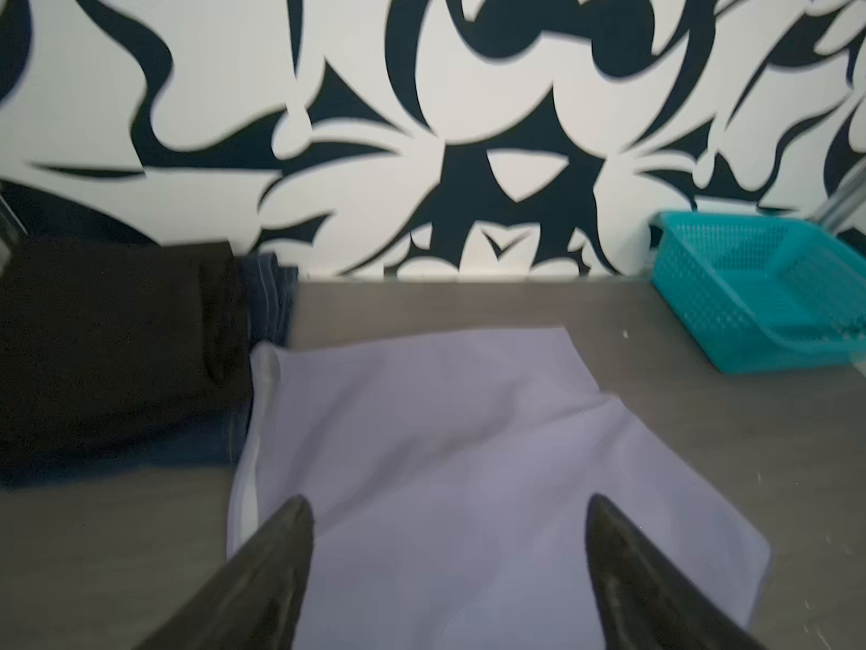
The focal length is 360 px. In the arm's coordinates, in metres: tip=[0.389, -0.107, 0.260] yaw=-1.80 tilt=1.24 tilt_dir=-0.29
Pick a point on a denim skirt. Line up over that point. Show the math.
Denim skirt: at (271, 293)
Going straight down, the gripper lands at: (380, 629)
Gap right in the image ~ -0.157 m
Gap up in the image ~ 0.273 m
Image right, in the arm's axes = (cos(yaw), sin(yaw)) = (cos(-1.80), sin(-1.80)) = (-0.227, -0.974)
Image up, in the arm's axes = (-sin(yaw), cos(yaw)) = (0.974, -0.227)
Move = gap right * image right + gap up * image up = -0.157 * (-0.227, -0.974) + 0.273 * (0.974, -0.227) = (0.302, 0.091) m
Goal = tip + move = (0.389, -0.107) + (0.302, 0.091) = (0.691, -0.016) m
Length of the move = sqrt(0.302**2 + 0.091**2) = 0.315 m
Lined up to begin with (within 0.02 m)? 0.315 >= 0.02, so no
